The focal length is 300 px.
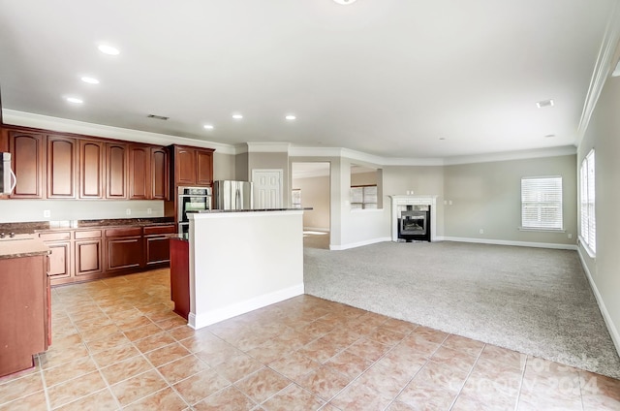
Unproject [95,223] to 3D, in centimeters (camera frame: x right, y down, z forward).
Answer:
(-359, 30, 505)

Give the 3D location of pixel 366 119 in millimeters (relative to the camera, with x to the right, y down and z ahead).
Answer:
(939, -1420, 5004)

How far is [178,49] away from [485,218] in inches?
349

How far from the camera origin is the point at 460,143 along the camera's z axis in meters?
7.02

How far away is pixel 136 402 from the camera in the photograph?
6.15ft

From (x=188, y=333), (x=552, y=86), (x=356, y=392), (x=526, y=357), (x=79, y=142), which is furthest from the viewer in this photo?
(x=79, y=142)

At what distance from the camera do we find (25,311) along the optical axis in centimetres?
227

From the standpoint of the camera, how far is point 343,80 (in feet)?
11.1

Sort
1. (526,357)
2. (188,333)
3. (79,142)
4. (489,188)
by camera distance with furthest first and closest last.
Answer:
(489,188) > (79,142) > (188,333) > (526,357)

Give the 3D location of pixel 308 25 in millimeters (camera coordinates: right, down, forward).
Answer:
(-11, -1386, 2330)

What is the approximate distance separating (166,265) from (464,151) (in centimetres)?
769

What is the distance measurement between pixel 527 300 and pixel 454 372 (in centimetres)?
224

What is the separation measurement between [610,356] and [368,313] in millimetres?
1974

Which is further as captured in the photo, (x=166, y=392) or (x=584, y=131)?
(x=584, y=131)

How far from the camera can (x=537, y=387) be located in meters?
2.00

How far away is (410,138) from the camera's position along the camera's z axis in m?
6.42

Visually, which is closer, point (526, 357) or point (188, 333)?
point (526, 357)

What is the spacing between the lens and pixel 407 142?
6.95 meters

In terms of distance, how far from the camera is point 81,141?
484cm

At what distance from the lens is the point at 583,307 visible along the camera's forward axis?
3461mm

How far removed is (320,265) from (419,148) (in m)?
4.11

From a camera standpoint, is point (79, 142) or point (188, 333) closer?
point (188, 333)

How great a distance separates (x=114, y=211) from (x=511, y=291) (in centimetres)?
653
